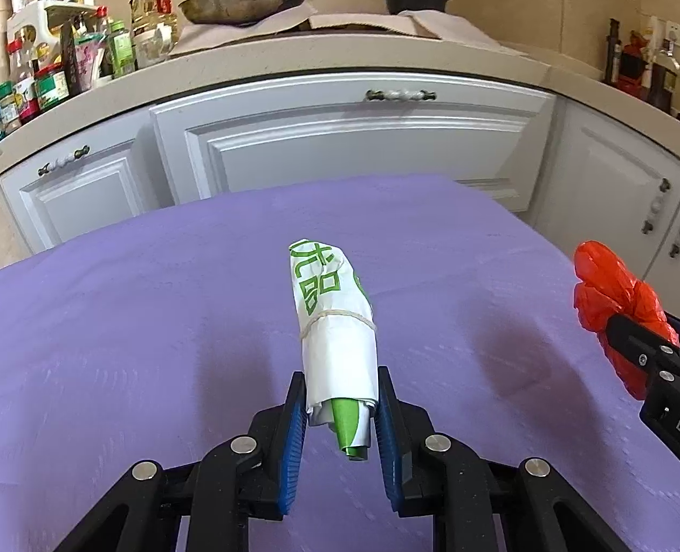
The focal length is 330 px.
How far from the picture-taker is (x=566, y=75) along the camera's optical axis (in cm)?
47.5

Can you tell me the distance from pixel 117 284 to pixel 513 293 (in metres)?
0.321

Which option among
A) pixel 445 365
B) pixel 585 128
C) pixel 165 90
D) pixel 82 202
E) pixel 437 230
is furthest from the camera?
pixel 585 128

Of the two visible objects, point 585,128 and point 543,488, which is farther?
point 585,128

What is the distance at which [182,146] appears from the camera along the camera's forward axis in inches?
17.26

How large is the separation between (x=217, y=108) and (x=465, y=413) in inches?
19.06

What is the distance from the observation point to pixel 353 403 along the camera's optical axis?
0.092 m

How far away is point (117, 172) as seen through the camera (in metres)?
0.460

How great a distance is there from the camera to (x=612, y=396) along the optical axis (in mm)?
147

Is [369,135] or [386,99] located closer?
[386,99]

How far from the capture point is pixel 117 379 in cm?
17.1

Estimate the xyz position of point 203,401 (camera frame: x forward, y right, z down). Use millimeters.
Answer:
(164, -76, 69)

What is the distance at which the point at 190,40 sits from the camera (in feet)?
1.534

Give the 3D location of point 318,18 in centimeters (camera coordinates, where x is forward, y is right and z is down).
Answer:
(46.3, -3.7, -47.0)

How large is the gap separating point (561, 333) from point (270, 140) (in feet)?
1.515

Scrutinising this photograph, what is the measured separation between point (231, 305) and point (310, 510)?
0.472ft

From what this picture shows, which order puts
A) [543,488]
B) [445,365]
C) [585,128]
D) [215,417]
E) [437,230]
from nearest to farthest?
[543,488], [215,417], [445,365], [437,230], [585,128]

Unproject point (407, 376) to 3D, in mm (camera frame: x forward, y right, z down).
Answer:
(175, 38, 56)

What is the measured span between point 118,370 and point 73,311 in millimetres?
99

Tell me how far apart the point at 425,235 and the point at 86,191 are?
575mm

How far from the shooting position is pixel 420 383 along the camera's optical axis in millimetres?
171

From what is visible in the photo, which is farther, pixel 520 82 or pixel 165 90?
pixel 520 82

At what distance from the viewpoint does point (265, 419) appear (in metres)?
0.088
